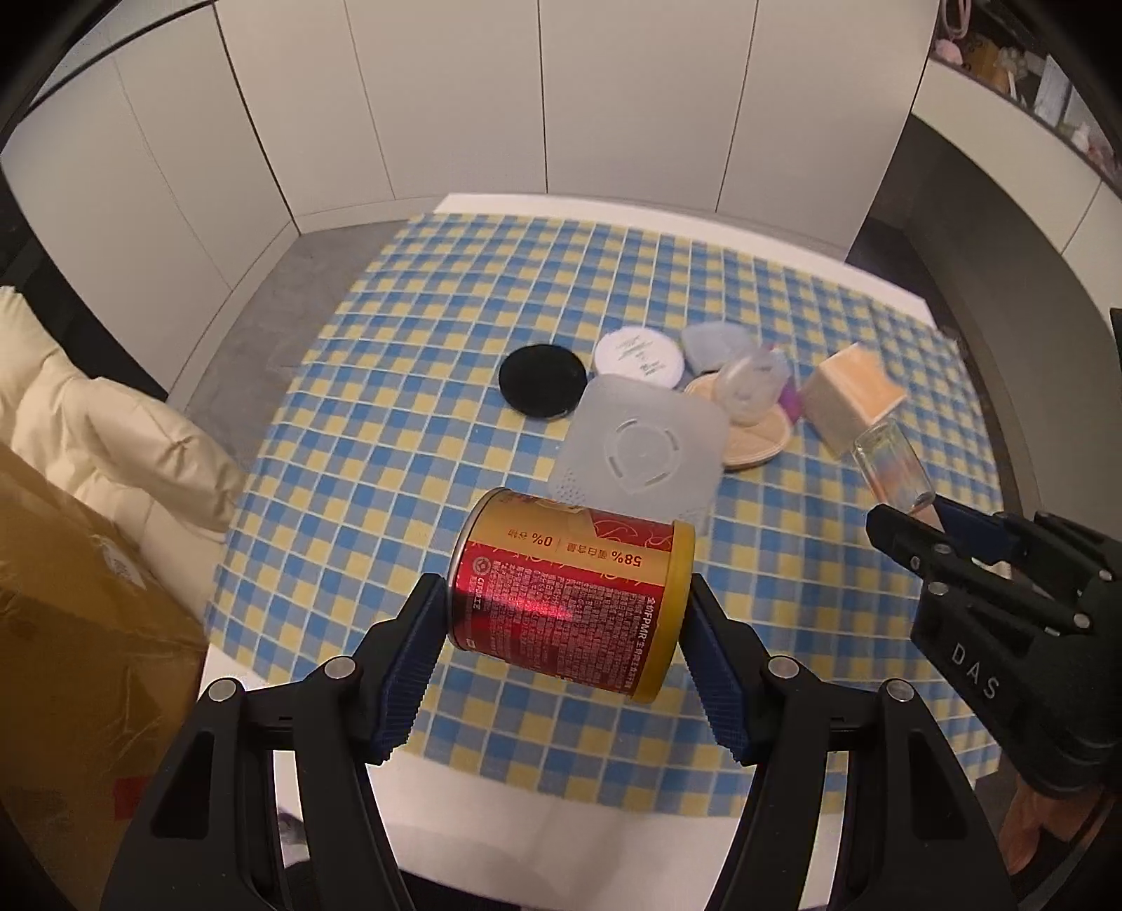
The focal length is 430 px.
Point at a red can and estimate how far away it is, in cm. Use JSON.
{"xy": [574, 593], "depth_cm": 10.3}
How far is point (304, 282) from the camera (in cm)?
102.2
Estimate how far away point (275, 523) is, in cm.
22.8
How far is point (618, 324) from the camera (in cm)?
28.9
